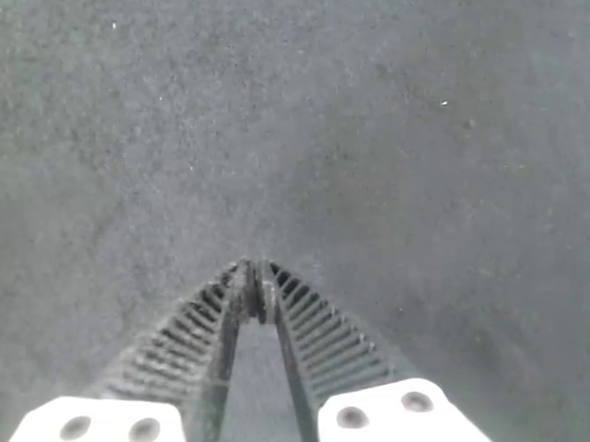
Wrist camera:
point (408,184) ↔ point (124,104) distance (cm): 11.2
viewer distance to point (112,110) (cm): 15.6
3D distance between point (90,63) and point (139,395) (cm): 12.9
